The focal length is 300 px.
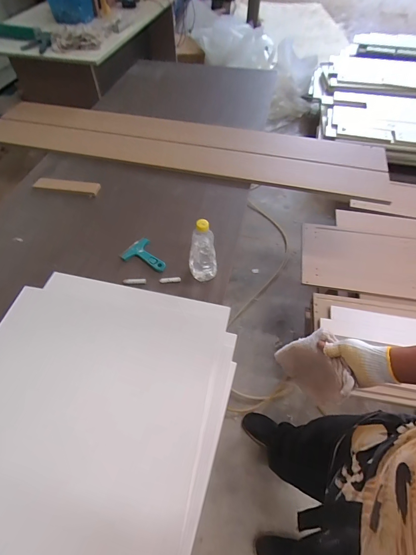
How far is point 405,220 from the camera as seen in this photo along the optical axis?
59.71 inches

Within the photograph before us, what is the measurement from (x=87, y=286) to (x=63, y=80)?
4.469 ft

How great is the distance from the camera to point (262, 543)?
0.968 meters

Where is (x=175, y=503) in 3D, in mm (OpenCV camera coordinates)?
(-54, 373, 493)

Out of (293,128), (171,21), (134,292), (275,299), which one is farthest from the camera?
(293,128)

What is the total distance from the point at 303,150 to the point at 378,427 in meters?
1.029

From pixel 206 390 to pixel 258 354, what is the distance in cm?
77.2

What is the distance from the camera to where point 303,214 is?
180.7 cm

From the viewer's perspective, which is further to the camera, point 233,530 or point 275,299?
point 275,299

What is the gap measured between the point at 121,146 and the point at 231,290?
2.770 ft

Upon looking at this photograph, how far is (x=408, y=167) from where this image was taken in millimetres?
1904

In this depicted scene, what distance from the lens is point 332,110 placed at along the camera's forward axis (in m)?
1.960

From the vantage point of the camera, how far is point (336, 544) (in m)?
0.421

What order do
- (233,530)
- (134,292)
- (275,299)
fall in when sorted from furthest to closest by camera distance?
(275,299) → (233,530) → (134,292)

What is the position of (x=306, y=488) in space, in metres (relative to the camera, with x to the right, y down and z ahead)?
(0.272, 0.584, 0.827)

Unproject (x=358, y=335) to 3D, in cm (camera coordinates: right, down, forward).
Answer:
(51.4, 20.0, 102.2)

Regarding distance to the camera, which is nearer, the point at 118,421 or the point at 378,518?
the point at 378,518

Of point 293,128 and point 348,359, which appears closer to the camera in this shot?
point 348,359

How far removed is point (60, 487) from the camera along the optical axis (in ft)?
1.518

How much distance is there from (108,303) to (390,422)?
56.8 cm

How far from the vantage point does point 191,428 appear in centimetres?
57.8

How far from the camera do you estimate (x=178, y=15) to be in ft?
6.830

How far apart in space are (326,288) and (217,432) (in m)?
0.756
